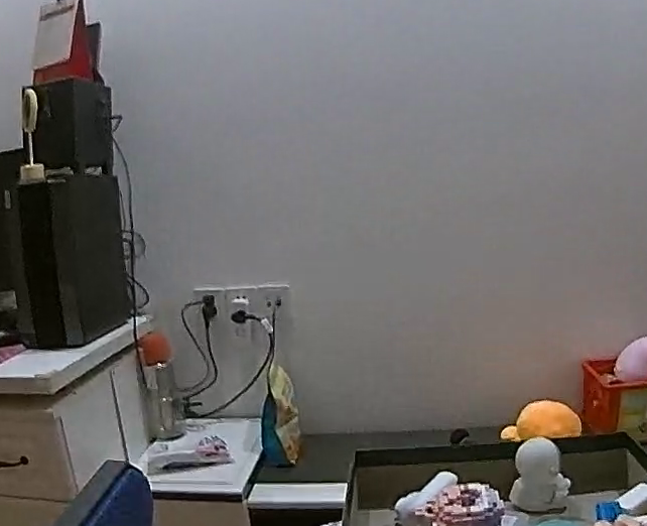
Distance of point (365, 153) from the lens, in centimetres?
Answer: 148.8 cm
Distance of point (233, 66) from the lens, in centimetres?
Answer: 150.1 cm
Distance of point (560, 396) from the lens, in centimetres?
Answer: 149.7 cm
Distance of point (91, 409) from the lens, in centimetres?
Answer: 119.7 cm
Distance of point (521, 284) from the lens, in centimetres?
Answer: 148.0 cm
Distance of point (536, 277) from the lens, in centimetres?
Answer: 147.4 cm
